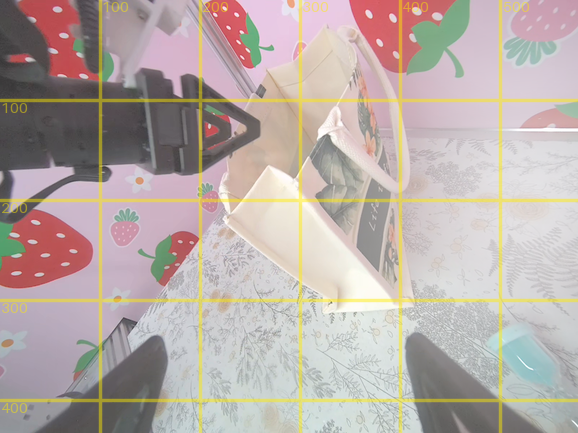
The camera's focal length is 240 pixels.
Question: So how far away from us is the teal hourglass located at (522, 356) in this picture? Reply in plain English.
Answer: About 23.8 cm from the camera.

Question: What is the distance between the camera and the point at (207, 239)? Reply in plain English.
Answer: I'd say 69.7 cm.

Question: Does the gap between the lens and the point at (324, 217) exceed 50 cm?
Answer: No

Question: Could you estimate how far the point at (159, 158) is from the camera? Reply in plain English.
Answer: Approximately 17.5 cm.

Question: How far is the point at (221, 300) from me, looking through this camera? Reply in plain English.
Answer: Close to 53.4 cm.

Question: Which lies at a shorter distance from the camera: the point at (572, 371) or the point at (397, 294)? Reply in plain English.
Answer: The point at (572, 371), I think.

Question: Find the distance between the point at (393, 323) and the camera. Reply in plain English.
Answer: The camera is 33.8 cm from the point at (393, 323).

